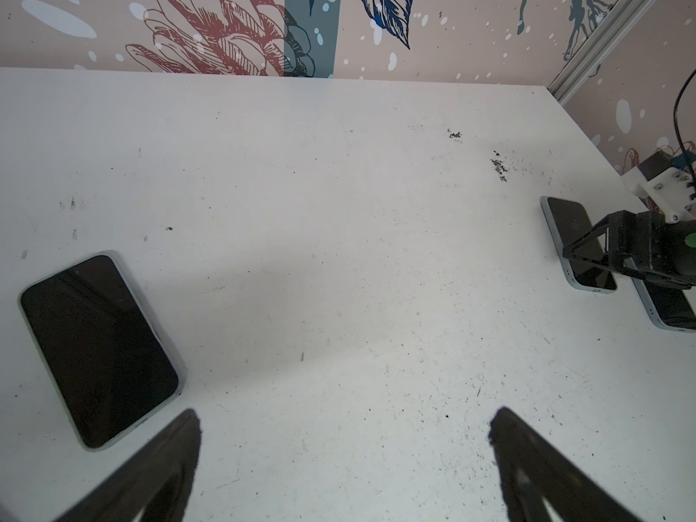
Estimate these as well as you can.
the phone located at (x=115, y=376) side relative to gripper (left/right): Left
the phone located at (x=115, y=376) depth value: 9.4 inches
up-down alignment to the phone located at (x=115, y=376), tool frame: 4.0 inches down
